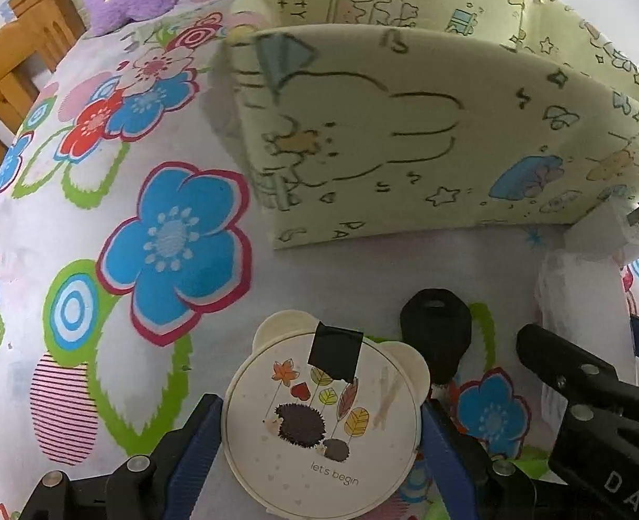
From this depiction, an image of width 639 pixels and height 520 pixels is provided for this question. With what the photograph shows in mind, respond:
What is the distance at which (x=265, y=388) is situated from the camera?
10.9cm

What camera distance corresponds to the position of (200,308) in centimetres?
13.2

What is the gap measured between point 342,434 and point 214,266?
3.53 inches

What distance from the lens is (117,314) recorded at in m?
0.13

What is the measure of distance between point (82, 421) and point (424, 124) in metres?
0.18

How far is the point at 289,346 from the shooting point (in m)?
0.12

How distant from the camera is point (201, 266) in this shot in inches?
5.50

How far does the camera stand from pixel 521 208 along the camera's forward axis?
124 millimetres

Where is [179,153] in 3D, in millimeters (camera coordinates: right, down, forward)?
(-80, -65, 168)

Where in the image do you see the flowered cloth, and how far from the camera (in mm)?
[105,317], 130 mm

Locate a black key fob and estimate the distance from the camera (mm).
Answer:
[435, 332], 126 mm

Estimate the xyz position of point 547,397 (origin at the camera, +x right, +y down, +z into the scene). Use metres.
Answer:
(0.106, 0.058, 0.111)

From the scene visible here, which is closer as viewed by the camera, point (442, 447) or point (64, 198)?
point (442, 447)

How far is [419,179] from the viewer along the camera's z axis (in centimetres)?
10.0

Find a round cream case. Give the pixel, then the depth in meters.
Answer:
(320, 421), 0.104 meters

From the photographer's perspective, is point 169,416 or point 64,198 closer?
point 169,416

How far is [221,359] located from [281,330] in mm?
30

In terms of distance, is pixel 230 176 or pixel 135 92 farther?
pixel 135 92

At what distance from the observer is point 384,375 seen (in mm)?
111

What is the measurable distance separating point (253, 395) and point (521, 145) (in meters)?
0.13
